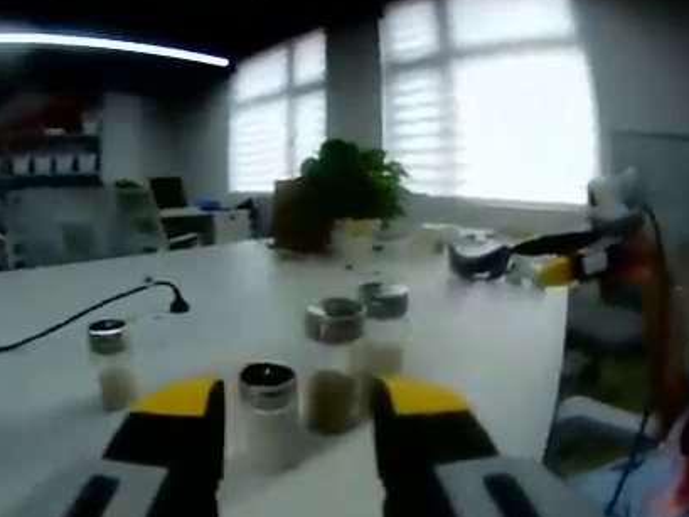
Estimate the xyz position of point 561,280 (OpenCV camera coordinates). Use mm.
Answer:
(245, 30, 341)

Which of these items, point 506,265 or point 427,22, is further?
point 427,22

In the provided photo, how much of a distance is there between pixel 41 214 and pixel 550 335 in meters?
1.668

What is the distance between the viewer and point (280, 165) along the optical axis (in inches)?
147.34

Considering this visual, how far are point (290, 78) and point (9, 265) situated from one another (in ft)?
10.735

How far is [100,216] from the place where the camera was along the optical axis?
3.966 feet

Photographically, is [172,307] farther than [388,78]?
No

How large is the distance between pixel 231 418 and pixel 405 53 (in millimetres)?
3000

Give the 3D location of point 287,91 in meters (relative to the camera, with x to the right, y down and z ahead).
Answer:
(-0.598, -1.821, 3.509)

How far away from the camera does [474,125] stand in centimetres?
235.6

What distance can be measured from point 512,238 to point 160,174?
16.415ft

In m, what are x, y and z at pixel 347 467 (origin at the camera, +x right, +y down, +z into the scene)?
(0.008, 0.177, 0.261)

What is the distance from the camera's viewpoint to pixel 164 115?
469.4 cm

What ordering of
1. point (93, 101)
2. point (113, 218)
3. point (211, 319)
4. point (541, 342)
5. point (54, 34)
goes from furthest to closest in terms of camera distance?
point (93, 101)
point (54, 34)
point (113, 218)
point (211, 319)
point (541, 342)

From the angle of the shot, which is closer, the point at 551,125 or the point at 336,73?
the point at 551,125

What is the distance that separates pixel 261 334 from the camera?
1.749 ft

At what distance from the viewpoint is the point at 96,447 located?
22.4cm

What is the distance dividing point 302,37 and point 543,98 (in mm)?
2593

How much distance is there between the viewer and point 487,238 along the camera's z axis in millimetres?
1624

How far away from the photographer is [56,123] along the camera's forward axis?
3.312 meters

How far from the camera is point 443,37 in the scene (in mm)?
2331

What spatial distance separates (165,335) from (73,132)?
4944 mm

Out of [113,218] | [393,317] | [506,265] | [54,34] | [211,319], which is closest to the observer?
[393,317]
